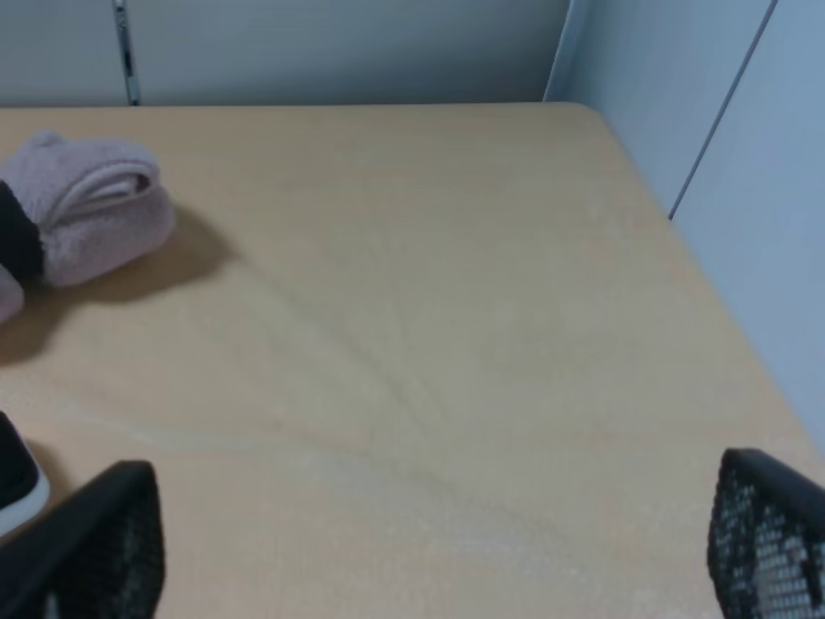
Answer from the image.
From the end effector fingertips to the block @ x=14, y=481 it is 0.32 metres.
